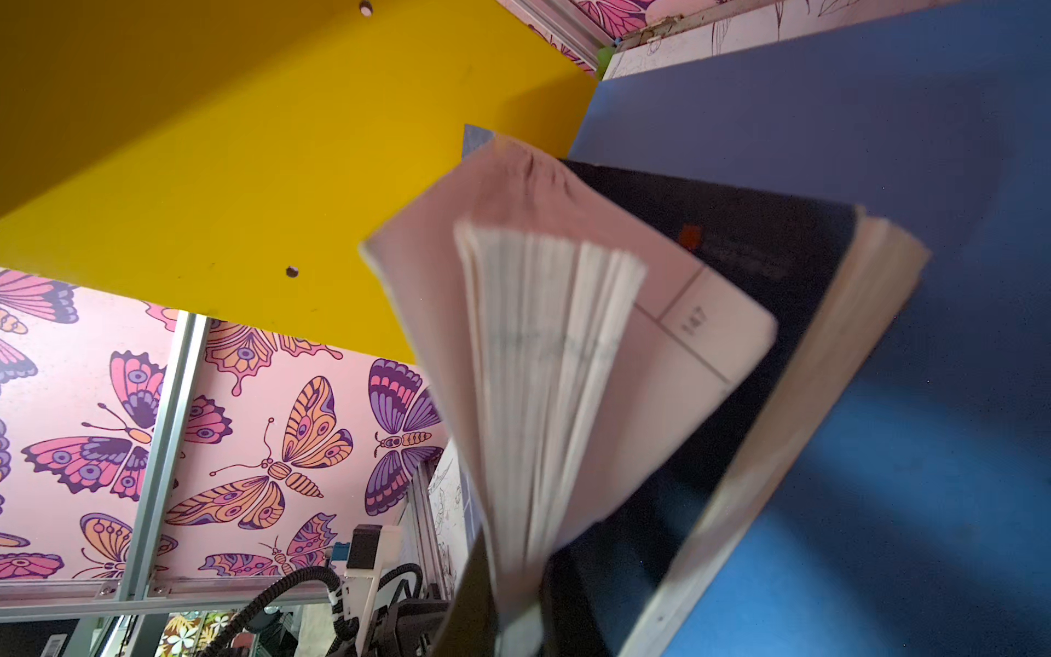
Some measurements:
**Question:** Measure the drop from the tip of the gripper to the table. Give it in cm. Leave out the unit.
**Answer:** 5.7

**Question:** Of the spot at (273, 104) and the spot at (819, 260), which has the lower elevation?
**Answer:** spot at (819, 260)

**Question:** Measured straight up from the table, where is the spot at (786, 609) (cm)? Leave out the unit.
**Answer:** 0.0

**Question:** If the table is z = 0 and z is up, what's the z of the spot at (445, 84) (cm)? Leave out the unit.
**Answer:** 8.3

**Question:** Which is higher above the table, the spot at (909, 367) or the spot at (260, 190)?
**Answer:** spot at (260, 190)

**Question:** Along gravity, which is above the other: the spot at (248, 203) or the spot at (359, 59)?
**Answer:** spot at (248, 203)

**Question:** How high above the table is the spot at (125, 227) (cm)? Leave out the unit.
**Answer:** 19.7

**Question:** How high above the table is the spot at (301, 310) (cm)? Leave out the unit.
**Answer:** 11.9

